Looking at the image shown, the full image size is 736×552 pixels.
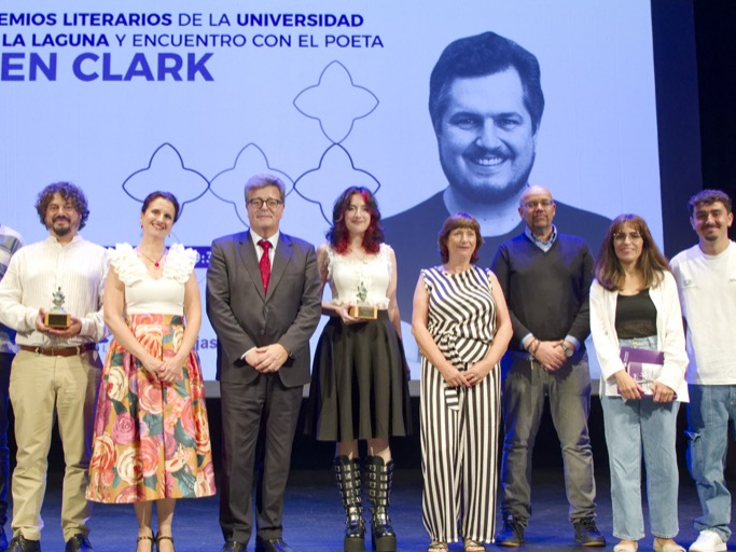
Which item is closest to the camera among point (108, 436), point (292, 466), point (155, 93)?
point (108, 436)

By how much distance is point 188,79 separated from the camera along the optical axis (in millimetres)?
4887

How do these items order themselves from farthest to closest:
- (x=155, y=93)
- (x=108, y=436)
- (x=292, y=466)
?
(x=292, y=466), (x=155, y=93), (x=108, y=436)

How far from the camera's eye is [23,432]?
3.02 metres

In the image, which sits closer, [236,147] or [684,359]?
[684,359]

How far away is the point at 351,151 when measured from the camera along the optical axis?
4.93 m

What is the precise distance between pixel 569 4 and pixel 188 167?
7.71 ft

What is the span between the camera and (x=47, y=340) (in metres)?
3.04

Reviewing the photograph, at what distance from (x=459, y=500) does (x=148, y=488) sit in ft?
3.77

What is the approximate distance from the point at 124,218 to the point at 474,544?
8.37ft

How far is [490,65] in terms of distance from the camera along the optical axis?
16.6 ft

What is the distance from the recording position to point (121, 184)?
187 inches

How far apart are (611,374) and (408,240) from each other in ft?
5.95

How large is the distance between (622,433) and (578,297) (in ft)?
1.85

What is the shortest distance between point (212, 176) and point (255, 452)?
2.07m

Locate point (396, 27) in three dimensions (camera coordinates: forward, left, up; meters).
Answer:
(5.09, -0.15, 1.40)

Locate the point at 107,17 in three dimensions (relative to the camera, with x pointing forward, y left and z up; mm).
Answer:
(4885, 1455, 1444)

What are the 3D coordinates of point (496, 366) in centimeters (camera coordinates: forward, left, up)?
(340, -47, -33)

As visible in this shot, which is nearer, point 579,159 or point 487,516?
point 487,516

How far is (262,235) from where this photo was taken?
127 inches

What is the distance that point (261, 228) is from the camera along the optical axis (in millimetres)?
3214

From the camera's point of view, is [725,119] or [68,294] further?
[725,119]

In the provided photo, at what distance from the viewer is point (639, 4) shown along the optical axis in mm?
5270
